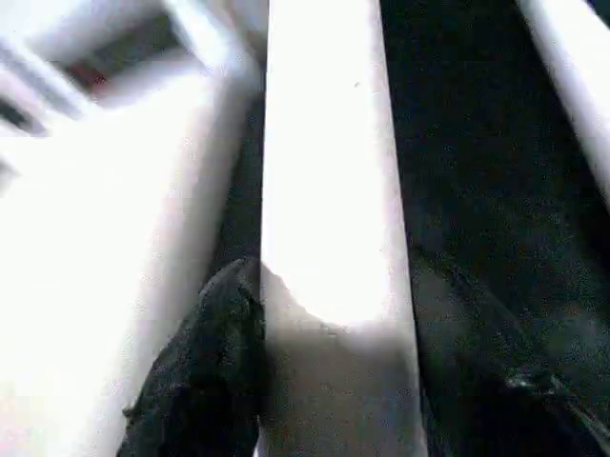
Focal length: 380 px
What's the distance to the smooth round white leg at (329, 190) from the camera position?

About 3.9 in

In this picture, how far from the camera is the surface at (310, 183)?

About 4.0 in

What is the distance between the camera and the surface at (395, 274)?

About 3.7 in

Judge whether the surface at (280, 244) lies more than 6 in away from the camera. Answer yes or no.

No

Give me the depth of the surface at (376, 139).

About 4.1 in

If I'm looking through this camera, how far away is the surface at (307, 78)?

About 4.5 in

Estimate how far from the lens the surface at (350, 218) is.

About 3.8 in

Distance of the surface at (274, 294) from the lens?

About 3.8 in

